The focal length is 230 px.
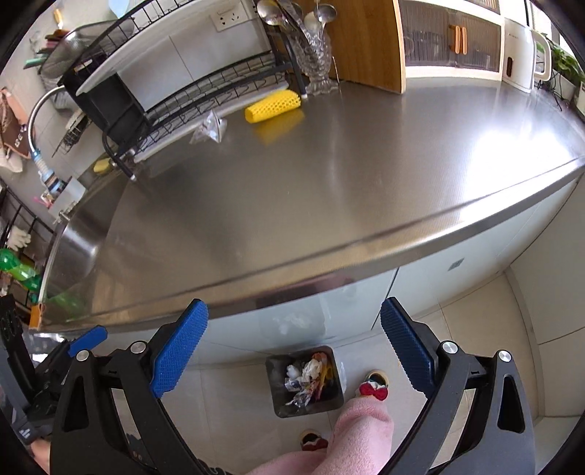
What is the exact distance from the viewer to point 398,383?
2.269 feet

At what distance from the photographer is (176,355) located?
0.07m

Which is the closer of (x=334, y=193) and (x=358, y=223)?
(x=358, y=223)

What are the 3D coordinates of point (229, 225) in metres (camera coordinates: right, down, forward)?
(-0.066, -0.016, 0.234)

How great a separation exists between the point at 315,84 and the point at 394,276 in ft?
1.17

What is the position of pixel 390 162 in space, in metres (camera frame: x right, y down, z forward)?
(0.108, -0.086, 0.220)

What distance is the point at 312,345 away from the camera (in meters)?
0.70

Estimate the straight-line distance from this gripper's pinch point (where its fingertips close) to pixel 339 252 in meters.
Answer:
0.07

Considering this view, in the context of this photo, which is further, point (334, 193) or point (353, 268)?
point (334, 193)

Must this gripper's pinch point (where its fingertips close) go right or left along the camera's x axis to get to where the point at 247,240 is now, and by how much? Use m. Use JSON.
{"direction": "left", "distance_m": 0.044}

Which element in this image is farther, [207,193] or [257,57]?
[257,57]

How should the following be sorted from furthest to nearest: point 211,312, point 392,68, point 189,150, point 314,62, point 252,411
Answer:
1. point 252,411
2. point 189,150
3. point 314,62
4. point 392,68
5. point 211,312

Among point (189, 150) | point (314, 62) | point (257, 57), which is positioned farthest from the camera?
point (257, 57)

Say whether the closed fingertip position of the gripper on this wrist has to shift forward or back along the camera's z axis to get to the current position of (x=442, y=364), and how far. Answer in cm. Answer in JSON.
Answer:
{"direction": "back", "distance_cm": 7.0}

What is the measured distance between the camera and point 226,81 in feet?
1.49

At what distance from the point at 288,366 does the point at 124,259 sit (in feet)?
2.06

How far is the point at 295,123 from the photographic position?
30.9cm

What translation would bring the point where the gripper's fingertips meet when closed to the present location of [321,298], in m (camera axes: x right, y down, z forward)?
(0.038, 0.040, 0.160)

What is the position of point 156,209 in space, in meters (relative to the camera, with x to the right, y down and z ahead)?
(-0.208, -0.048, 0.299)

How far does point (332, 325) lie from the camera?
46.8 cm

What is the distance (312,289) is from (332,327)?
355mm

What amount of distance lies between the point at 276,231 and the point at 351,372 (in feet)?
2.67

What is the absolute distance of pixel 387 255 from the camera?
0.567 ft

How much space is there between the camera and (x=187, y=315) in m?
0.09

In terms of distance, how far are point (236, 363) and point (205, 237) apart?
34.96 inches

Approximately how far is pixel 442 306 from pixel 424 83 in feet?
2.84

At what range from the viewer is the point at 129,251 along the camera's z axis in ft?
0.89
